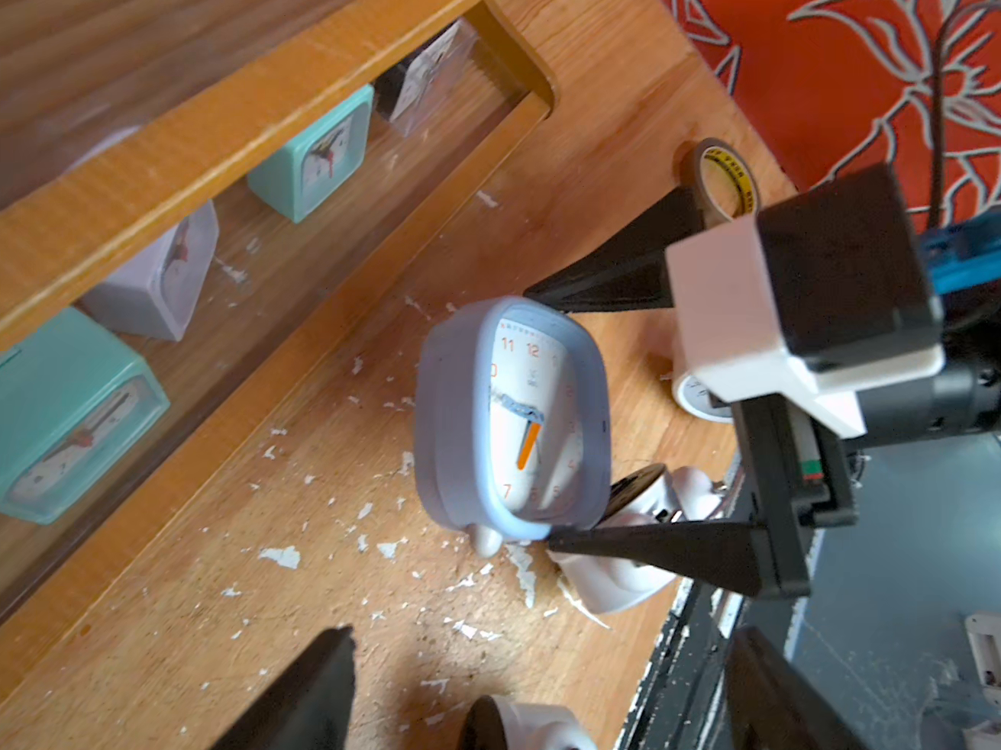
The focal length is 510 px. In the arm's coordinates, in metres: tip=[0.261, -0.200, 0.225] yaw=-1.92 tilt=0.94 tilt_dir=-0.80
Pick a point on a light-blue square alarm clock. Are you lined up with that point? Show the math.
Light-blue square alarm clock: at (55, 408)
Spot straight below the gripper: (329, 594)
Gap right in the image ~ -0.107 m
Gap up in the image ~ 0.059 m
Image right, in the arm's axes = (cos(yaw), sin(yaw)) = (cos(-1.92), sin(-1.92)) = (-0.342, -0.940)
Image up, in the arm's axes = (-sin(yaw), cos(yaw)) = (0.940, -0.342)
Move = gap right * image right + gap up * image up = -0.107 * (-0.342, -0.940) + 0.059 * (0.940, -0.342) = (0.092, 0.080) m
New position = tip + move = (0.261, -0.200) + (0.092, 0.080) = (0.353, -0.120) m
Length of the move = sqrt(0.092**2 + 0.080**2) = 0.122 m
Lined up (within 0.02 m)? 0.122 >= 0.02, so no
